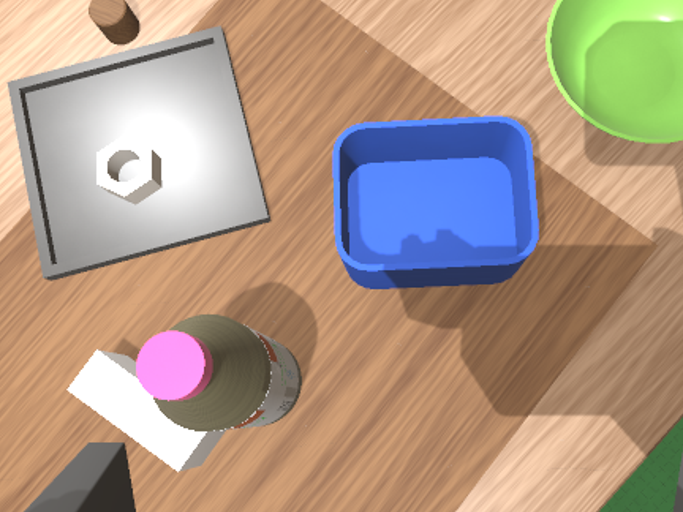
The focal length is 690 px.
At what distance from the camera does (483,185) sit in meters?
0.49

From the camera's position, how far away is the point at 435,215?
1.595 ft

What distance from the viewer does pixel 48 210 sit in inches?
20.27

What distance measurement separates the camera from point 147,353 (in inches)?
12.04

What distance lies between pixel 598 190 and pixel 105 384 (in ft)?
1.17

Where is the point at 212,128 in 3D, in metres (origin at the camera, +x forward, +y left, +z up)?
(0.517, 0.093, 0.092)

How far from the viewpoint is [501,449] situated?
44.9cm

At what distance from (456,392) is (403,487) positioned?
72mm

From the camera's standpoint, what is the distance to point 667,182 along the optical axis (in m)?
0.48

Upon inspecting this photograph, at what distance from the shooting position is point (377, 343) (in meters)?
0.47

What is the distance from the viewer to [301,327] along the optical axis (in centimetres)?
48.1

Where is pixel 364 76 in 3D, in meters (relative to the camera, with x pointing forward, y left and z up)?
(0.518, -0.018, 0.132)

